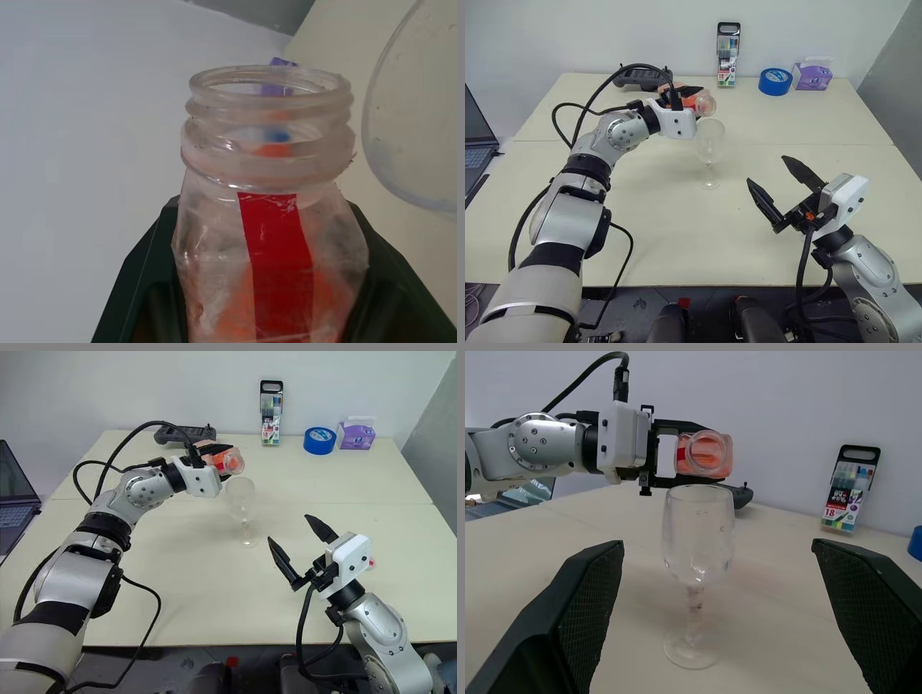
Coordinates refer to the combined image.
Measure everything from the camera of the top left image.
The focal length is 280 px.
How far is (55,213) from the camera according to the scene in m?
0.507

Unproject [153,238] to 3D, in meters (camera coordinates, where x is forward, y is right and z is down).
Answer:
(0.069, -0.018, 0.016)

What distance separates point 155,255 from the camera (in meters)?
0.065

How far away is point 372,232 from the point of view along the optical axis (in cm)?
7.2

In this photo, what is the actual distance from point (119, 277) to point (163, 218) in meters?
0.017

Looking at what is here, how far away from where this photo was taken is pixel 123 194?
55.2 centimetres

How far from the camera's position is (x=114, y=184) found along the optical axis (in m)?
0.554

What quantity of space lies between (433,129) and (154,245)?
11.24 inches

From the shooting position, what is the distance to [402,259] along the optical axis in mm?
70

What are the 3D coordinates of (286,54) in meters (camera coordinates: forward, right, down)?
(0.770, 0.158, -0.322)

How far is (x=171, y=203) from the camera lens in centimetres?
7.6

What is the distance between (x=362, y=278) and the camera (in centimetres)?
6.6

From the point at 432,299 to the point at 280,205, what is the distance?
4.0cm
